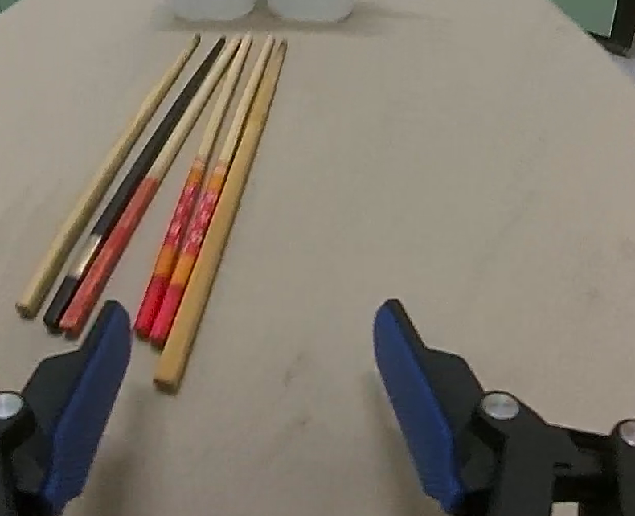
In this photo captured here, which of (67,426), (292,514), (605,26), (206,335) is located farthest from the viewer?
(605,26)

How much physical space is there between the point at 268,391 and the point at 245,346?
18 millimetres

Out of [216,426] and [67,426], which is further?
[216,426]

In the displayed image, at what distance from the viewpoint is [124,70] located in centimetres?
28.3

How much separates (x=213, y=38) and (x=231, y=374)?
257 millimetres

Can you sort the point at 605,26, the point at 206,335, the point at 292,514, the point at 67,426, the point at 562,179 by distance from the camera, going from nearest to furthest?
the point at 67,426
the point at 292,514
the point at 206,335
the point at 562,179
the point at 605,26

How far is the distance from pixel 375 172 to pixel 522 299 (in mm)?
84

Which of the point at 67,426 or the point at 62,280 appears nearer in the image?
the point at 67,426

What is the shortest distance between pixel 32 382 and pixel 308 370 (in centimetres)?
8.3

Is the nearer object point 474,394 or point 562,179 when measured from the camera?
point 474,394

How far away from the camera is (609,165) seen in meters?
0.215

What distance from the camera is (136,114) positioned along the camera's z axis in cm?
23.6

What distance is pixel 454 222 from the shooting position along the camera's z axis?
0.189m

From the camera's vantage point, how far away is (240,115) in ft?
0.772

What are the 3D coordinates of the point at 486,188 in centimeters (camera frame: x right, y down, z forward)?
(7.3, -2.8, 20.3)

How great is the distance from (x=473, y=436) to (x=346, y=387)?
67 mm

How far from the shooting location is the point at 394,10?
35.1 centimetres

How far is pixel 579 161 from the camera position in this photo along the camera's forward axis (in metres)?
0.217

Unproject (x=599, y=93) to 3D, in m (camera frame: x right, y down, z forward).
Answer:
(0.184, -0.096, 0.267)

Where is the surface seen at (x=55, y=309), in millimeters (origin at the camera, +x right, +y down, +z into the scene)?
(-88, 20, 150)

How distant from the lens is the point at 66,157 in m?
0.219

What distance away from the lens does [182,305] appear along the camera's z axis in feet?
0.508

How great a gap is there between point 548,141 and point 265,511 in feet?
0.693
